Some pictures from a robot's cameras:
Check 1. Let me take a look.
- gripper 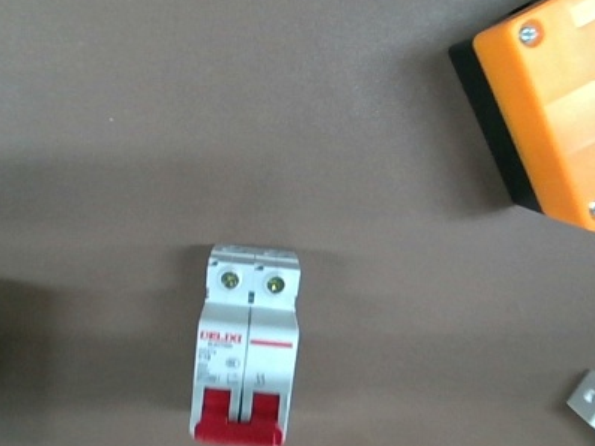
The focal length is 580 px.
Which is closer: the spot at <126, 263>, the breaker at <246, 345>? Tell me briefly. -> The breaker at <246, 345> sits closer.
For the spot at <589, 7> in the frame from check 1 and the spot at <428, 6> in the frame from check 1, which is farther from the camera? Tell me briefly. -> The spot at <428, 6> in the frame from check 1, I'd say.
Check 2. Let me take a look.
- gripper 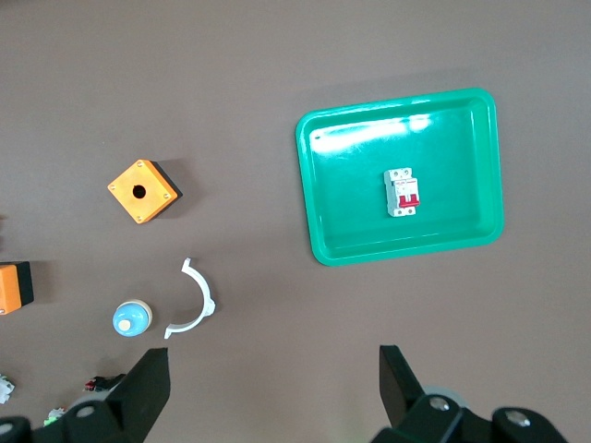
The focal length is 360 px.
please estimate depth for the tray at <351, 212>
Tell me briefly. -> Approximately 631 millimeters.
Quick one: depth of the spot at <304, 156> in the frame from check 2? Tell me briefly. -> I'd estimate 593 millimeters.
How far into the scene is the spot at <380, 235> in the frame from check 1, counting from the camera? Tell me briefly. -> About 261 millimeters.
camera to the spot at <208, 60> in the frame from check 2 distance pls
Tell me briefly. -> That's 597 millimeters.
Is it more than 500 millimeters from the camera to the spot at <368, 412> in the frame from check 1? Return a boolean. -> false
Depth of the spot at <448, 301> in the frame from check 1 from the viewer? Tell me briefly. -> Maybe 268 millimeters.
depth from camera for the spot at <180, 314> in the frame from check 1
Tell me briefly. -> Maybe 263 millimeters.
